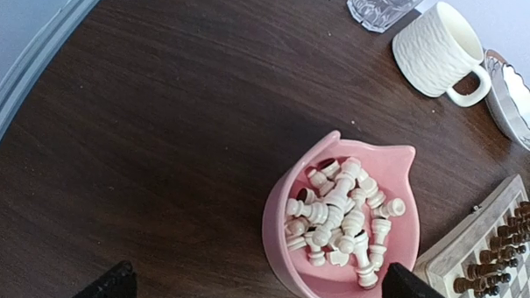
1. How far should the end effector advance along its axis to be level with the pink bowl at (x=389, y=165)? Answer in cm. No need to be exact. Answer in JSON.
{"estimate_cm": 13}
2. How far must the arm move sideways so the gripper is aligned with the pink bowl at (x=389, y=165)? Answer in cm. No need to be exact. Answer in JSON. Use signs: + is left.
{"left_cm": -10}
